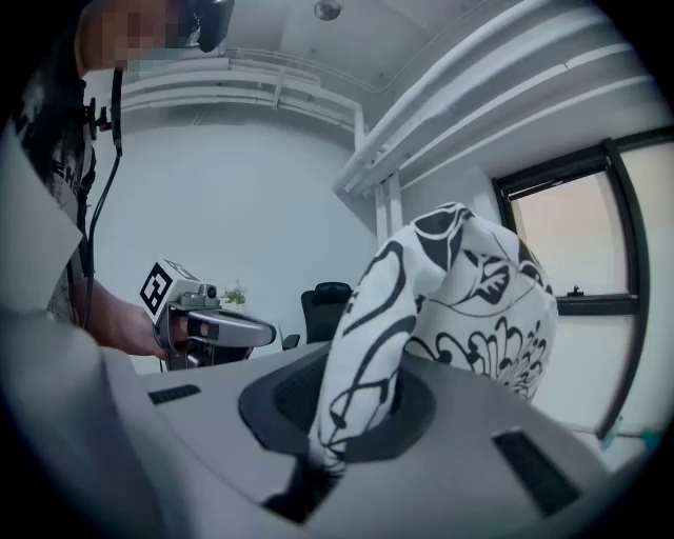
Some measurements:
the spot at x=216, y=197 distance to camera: 111 cm.
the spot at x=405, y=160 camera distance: 99 cm.
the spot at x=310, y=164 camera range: 146 cm.
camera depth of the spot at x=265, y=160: 129 cm.
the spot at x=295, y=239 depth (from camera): 136 cm.
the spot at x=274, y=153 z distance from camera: 132 cm.
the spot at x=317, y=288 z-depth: 124 cm.
